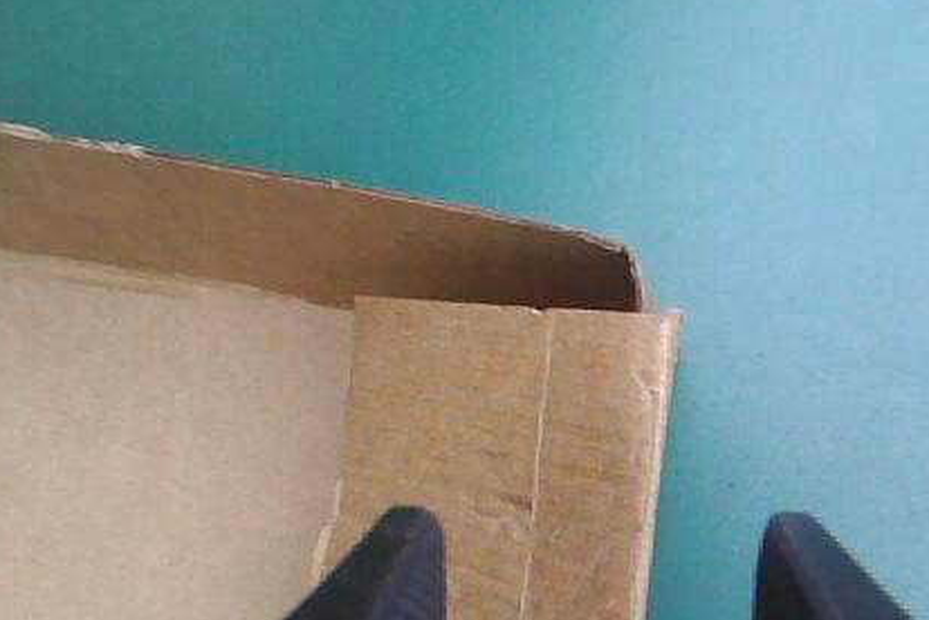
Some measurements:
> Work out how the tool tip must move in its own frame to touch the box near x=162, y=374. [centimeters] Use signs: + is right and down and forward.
(-13.3, 7.1, 21.1)
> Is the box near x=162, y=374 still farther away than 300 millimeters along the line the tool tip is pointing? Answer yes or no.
no
